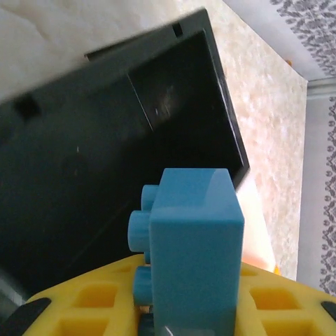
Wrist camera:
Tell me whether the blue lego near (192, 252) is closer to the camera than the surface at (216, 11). Yes.
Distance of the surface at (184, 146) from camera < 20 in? Yes.
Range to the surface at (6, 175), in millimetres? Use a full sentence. The camera is separated from the surface at (6, 175) by 156 mm.
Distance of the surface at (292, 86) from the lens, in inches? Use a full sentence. Measured from the camera, the surface at (292, 86) is 20.8 in away.
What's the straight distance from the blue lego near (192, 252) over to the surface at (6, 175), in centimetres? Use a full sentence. The real-world distance between the blue lego near (192, 252) and the surface at (6, 175) is approximately 13.7 cm.
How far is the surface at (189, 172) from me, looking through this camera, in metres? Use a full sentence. Along the camera's viewing axis, the surface at (189, 172) is 0.083 m out.
